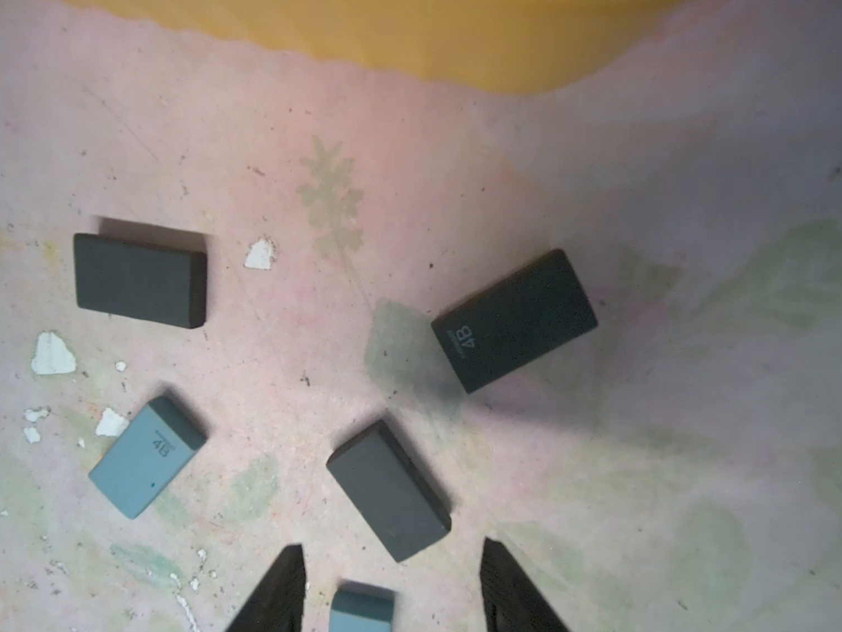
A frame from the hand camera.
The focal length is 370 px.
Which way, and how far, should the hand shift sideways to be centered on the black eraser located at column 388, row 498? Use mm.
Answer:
1 mm to the right
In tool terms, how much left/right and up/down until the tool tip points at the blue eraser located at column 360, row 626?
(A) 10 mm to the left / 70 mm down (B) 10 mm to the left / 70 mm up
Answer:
A
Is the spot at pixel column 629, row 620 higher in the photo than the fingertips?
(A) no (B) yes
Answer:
A
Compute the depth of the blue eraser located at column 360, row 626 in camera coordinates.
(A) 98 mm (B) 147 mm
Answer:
B
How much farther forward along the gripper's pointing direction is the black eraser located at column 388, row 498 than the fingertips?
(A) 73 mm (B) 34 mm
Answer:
B
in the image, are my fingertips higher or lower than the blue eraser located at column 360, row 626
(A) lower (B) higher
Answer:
B
